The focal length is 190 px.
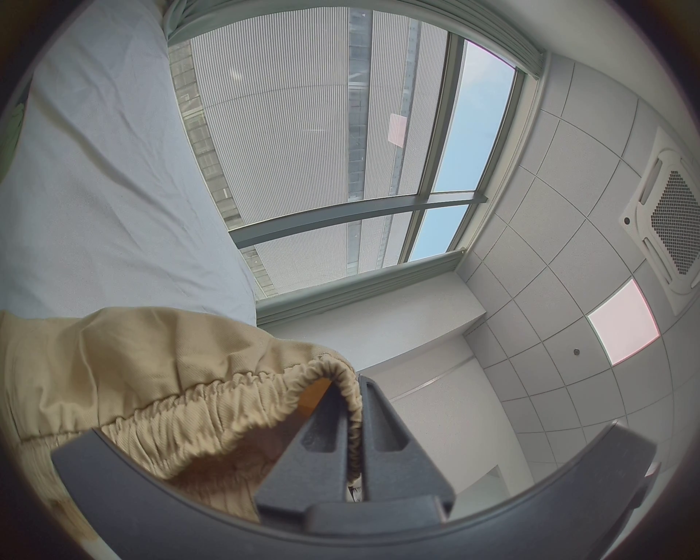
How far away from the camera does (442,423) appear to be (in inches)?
75.31

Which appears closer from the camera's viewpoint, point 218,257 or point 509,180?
point 218,257

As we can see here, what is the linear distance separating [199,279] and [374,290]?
176.3 centimetres

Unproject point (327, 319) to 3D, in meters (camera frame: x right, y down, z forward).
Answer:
(-0.244, 0.444, 2.046)

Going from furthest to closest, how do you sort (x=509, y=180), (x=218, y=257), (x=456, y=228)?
(x=456, y=228) → (x=509, y=180) → (x=218, y=257)

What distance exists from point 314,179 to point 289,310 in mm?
1240

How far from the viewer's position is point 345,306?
215.9 cm

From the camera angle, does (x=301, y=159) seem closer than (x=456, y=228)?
Yes

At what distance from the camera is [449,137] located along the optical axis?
47.30 inches

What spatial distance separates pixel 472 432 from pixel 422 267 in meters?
2.388

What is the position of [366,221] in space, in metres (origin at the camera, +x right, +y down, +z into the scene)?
(0.143, -0.489, 1.543)

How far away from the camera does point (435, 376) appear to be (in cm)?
225.8

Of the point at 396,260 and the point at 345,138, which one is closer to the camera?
the point at 345,138

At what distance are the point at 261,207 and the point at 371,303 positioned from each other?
1541 millimetres

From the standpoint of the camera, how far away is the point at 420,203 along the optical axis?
1.550 metres

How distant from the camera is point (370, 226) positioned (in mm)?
1602

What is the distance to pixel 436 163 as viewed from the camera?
1.308m

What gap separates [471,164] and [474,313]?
178.9 centimetres

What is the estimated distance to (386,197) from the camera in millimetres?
1538

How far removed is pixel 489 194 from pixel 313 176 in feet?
6.236

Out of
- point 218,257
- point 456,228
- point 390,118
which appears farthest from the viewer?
point 456,228

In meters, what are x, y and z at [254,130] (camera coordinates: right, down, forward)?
(-0.537, -0.843, 0.813)

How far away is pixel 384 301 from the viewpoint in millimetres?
2223
